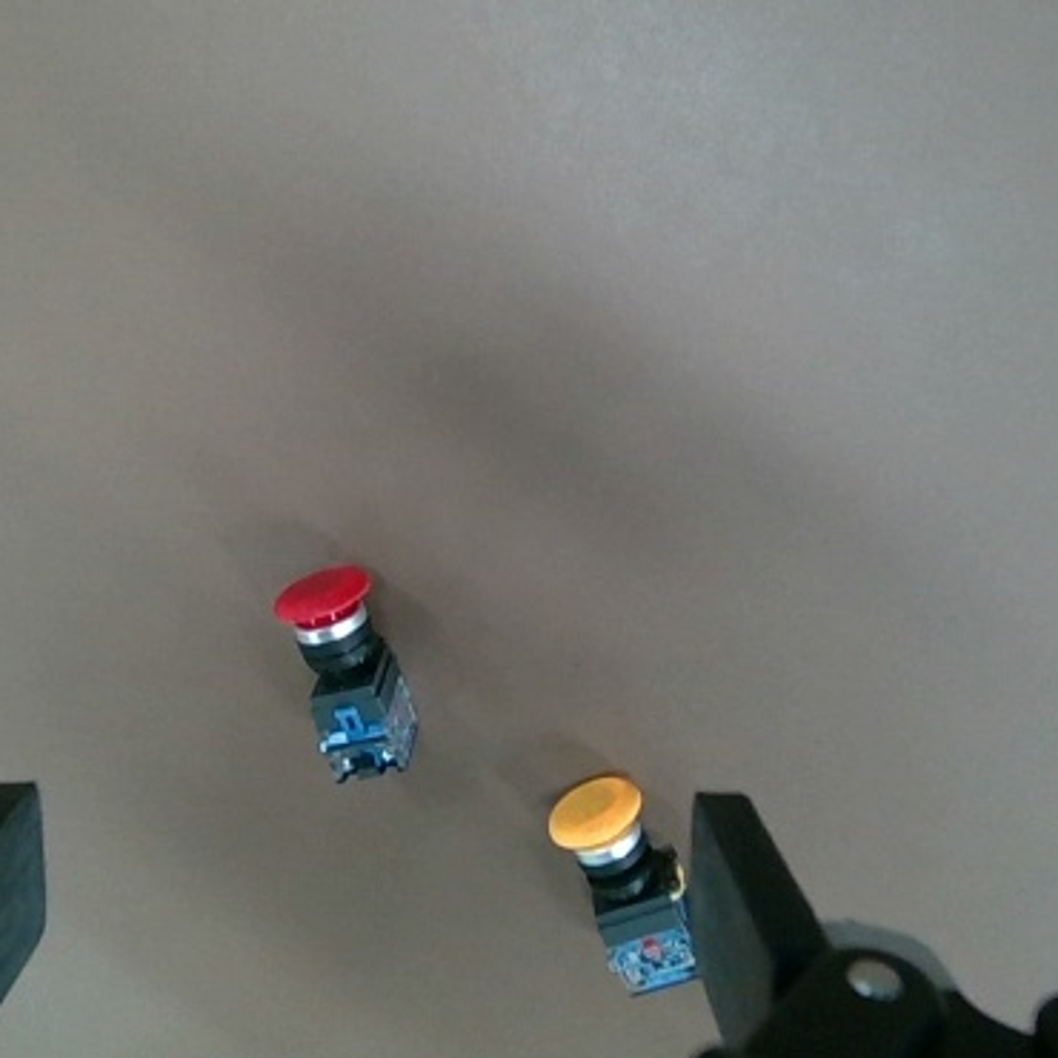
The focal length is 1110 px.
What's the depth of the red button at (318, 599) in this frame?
Estimated at 42.0 centimeters.
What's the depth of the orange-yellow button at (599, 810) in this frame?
Estimated at 42.9 centimeters.
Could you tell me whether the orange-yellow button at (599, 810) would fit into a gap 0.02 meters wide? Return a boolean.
False
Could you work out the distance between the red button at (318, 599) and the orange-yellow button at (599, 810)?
roughly 13.7 centimeters
